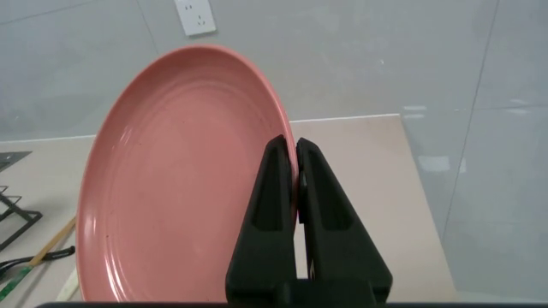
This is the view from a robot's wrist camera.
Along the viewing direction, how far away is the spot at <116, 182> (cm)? 18.5
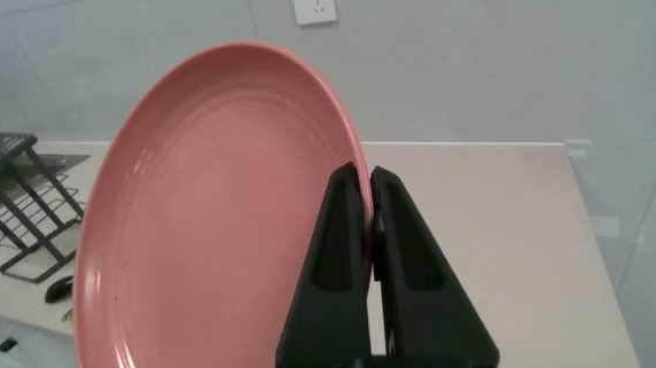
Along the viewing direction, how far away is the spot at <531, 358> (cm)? 36.1
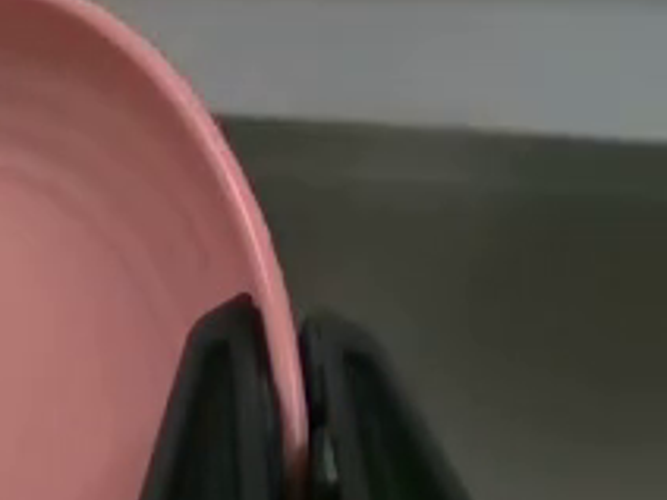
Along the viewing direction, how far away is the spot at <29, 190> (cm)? 14.9
